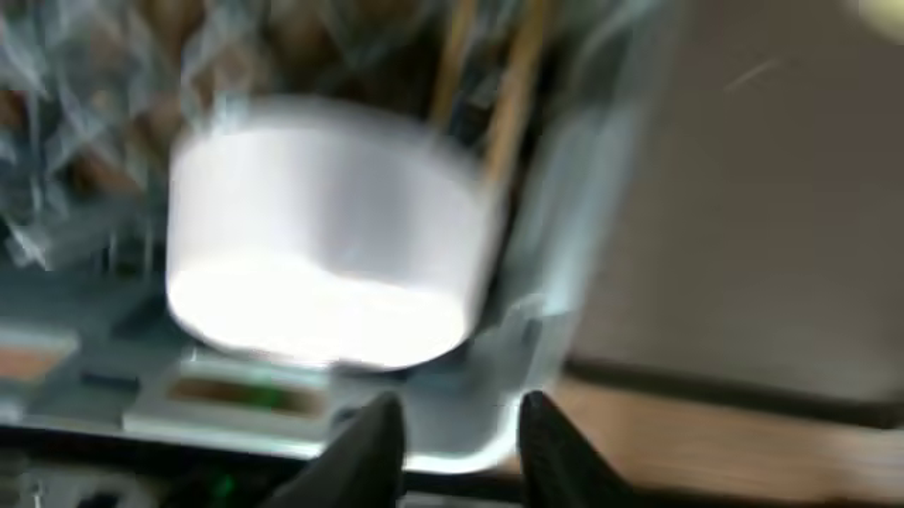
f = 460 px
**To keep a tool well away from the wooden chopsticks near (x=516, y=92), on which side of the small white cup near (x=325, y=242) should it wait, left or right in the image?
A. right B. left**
B. left

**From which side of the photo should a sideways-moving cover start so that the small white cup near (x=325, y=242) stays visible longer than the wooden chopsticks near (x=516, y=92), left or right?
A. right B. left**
A. right

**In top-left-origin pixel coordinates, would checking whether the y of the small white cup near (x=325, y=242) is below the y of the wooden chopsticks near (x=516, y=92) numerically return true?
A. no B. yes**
A. no

